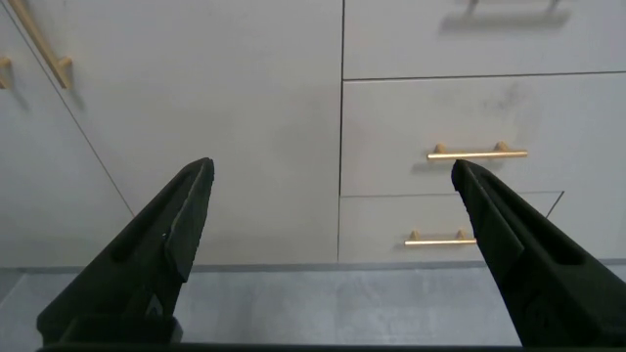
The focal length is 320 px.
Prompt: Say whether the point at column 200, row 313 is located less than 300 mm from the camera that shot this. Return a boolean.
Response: false

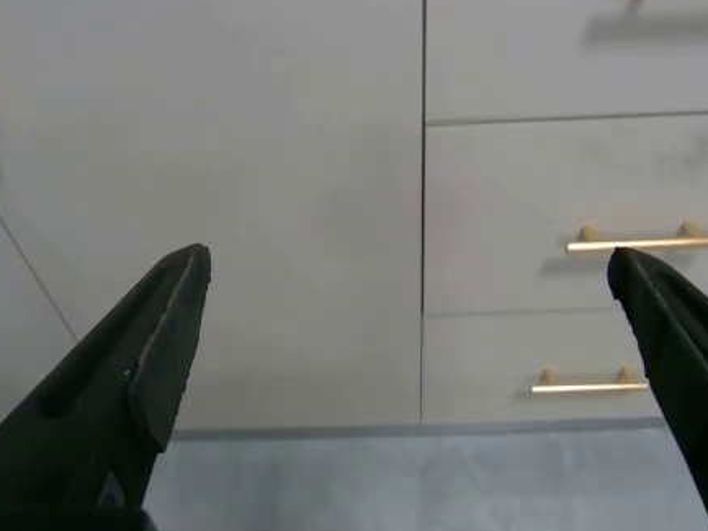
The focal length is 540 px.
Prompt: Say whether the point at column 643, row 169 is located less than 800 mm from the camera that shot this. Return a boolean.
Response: true

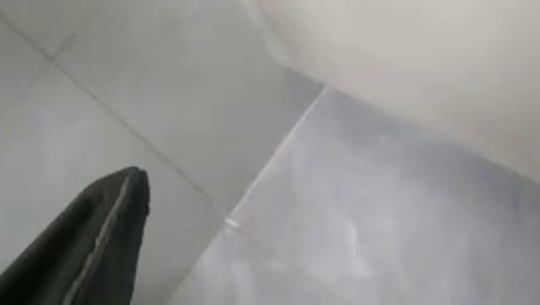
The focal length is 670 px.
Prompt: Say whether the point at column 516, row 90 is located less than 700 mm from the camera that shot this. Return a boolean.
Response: true

